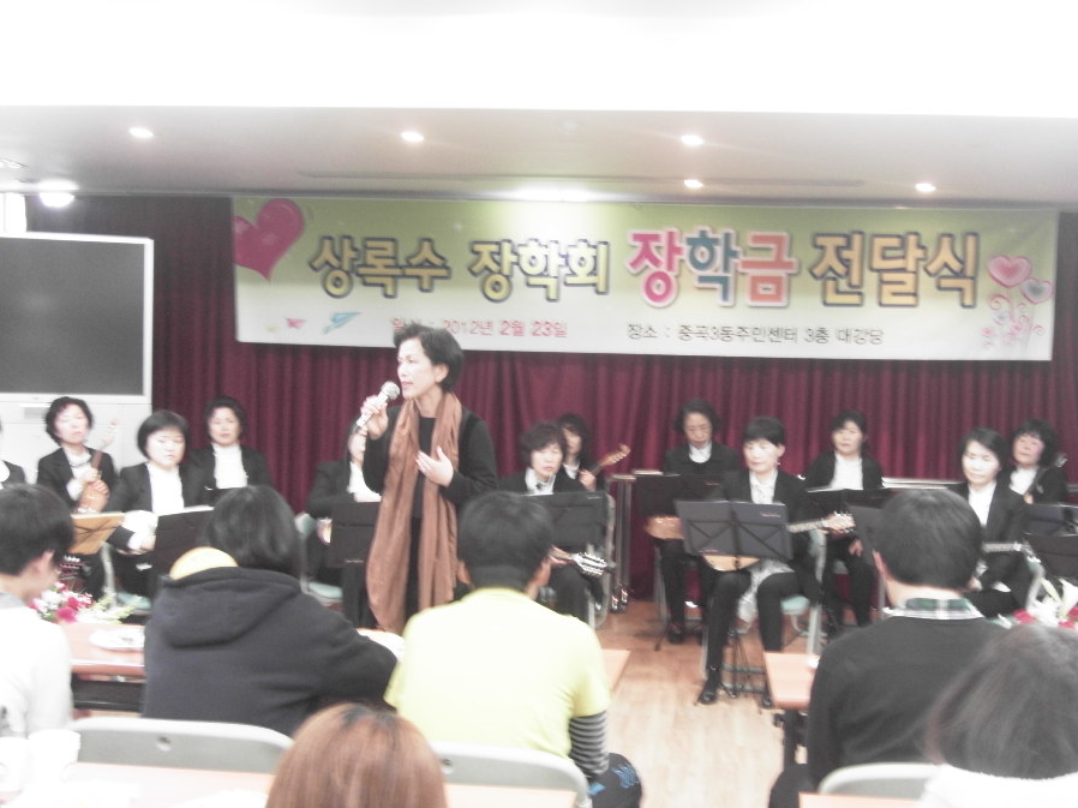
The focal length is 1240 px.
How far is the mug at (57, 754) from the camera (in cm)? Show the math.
Endpoints: (29, 746), (80, 746)
True span ~ 9.9 cm
Span in the image = 80 - 29 = 51 px
Depth = focal length * true span / span in the image = 1240 * 9.9 / 51 = 240.7 cm
